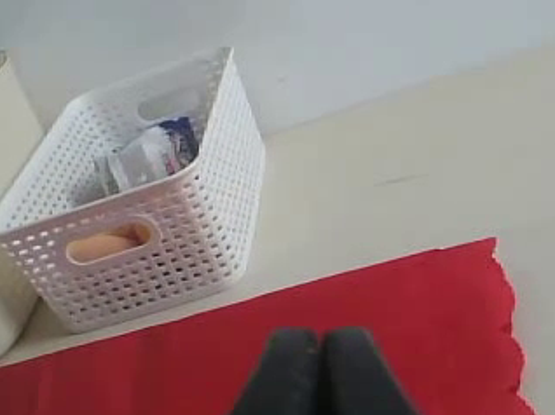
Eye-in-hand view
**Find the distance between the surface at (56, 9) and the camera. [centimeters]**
Estimated at 67.8 cm.

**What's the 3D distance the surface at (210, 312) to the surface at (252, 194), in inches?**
Straight line: 5.7 in.

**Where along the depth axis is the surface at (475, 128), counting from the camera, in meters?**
That's 0.607 m.

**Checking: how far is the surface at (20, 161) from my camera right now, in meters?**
The surface at (20, 161) sits about 0.629 m away.

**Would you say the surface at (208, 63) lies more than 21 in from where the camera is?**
yes

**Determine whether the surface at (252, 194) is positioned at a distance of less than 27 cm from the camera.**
no

